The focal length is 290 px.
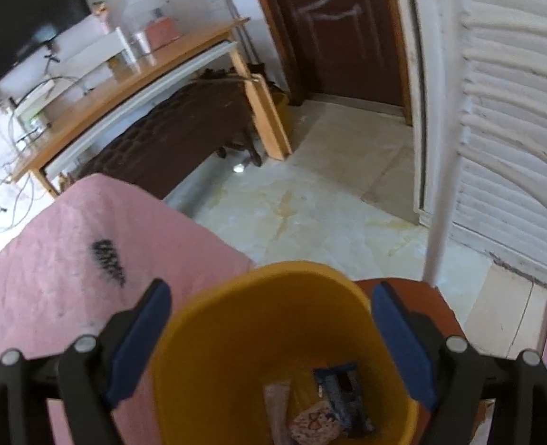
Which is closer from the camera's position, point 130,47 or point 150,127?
point 150,127

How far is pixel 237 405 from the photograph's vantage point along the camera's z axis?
0.34 metres

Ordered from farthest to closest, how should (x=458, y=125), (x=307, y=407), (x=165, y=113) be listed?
(x=165, y=113) → (x=307, y=407) → (x=458, y=125)

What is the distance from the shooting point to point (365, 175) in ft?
4.03

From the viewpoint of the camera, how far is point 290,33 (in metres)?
1.53

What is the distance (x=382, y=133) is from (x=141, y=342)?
1520 mm

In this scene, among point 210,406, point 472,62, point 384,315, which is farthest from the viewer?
point 210,406

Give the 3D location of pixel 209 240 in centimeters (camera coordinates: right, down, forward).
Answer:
(-9.2, 2.6, 41.9)

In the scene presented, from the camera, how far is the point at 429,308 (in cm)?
38.5

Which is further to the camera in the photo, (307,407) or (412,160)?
(412,160)

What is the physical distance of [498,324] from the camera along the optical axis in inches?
25.22

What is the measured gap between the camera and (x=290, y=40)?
1577 mm

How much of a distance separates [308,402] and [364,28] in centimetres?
152.6

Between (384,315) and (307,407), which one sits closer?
(384,315)

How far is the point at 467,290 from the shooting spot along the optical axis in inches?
29.52

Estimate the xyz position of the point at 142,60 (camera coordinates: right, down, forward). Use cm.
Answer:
(-67.1, -82.1, 122.2)

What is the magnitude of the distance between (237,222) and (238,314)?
39.39 inches

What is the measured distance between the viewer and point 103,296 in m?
0.19

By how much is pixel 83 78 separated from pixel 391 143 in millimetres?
1637

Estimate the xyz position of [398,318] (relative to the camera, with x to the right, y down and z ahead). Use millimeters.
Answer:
(41, 32, 86)

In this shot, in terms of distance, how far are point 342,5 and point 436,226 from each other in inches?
53.93

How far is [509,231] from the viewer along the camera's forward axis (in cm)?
65.6

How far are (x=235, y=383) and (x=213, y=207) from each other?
1121 mm
